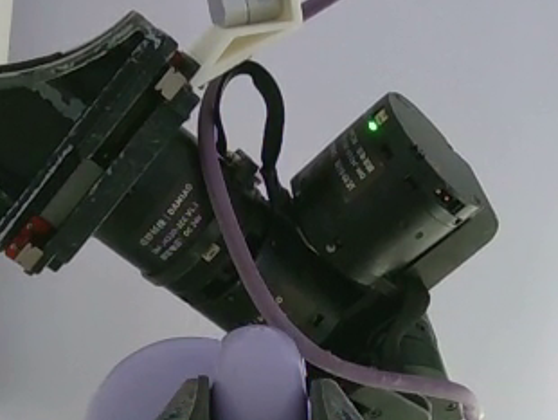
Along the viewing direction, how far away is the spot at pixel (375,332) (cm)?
Depth: 29.7 cm.
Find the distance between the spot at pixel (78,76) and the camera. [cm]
Maybe 24.0 cm.
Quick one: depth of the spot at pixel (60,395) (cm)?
Approximately 81.8 cm.
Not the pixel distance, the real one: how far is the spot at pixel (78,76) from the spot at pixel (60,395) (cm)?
Straight line: 66.5 cm.
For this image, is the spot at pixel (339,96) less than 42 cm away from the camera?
Nope.
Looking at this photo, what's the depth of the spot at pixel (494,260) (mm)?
908 mm.
